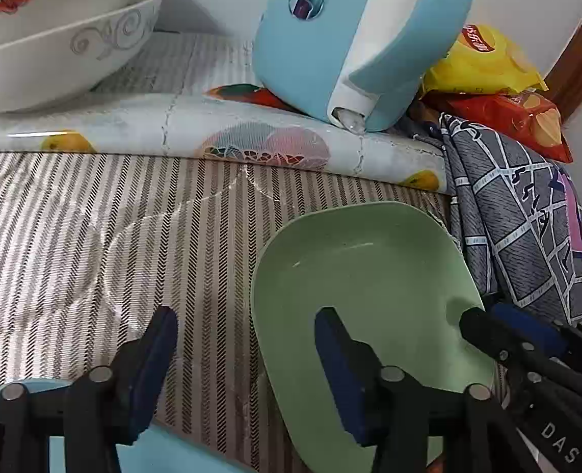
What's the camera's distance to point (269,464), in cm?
Somewhere near 12.0 cm.

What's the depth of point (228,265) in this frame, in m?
It's 0.162 m away.

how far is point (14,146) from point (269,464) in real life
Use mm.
My estimate is 237 mm.

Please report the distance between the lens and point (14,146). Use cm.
I'd estimate 13.5 cm.

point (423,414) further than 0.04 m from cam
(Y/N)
Y

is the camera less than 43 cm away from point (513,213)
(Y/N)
Y

